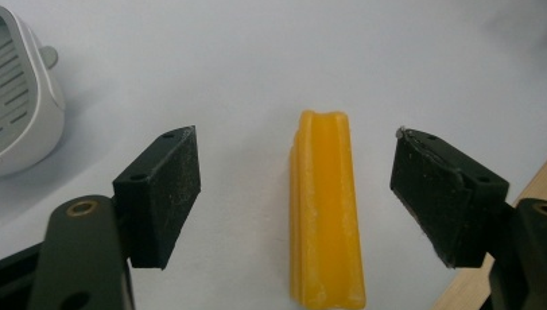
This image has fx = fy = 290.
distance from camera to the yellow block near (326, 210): 15.5 centimetres.
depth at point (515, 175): 24.1 centimetres.
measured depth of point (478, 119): 26.1 centimetres.
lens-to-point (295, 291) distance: 18.1 centimetres.
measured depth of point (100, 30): 27.6 centimetres.
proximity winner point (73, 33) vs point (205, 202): Point (205, 202).
